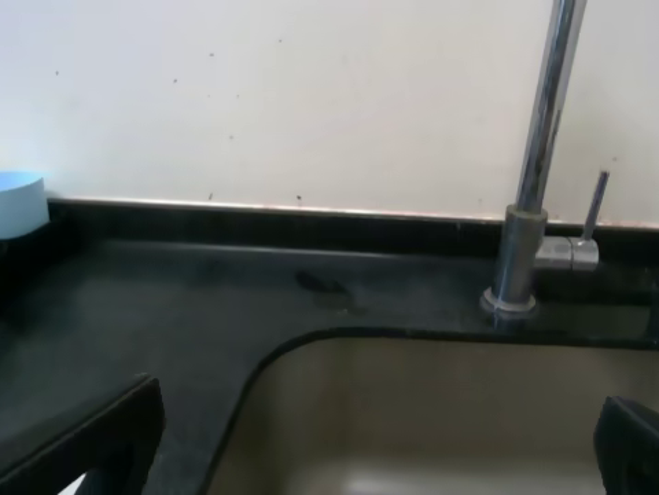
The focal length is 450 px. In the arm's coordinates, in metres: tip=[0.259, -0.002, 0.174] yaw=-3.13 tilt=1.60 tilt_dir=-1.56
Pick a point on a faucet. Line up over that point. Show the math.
Faucet: at (529, 252)
Where the gripper would land: below the image
Error right in the image ≈ 0.129 m
Error up in the image ≈ 0.291 m
Image right, in the arm's axes = (cos(yaw), sin(yaw)) = (cos(-3.13), sin(-3.13)) = (-1.000, -0.012)
Image up, in the arm's axes = (-sin(yaw), cos(yaw)) = (0.012, -1.000)
Move = error right × image right + error up × image up = 0.129 × (-1.000, -0.012) + 0.291 × (0.012, -1.000) = (-0.126, -0.293) m
Target = tip + move = (0.259, -0.002) + (-0.126, -0.293) = (0.133, -0.295) m
Distance to move = √((-0.126)² + (-0.293)²) = 0.319 m
Lined up before moving (within 0.02 m)? 0.319 ≥ 0.02, so no
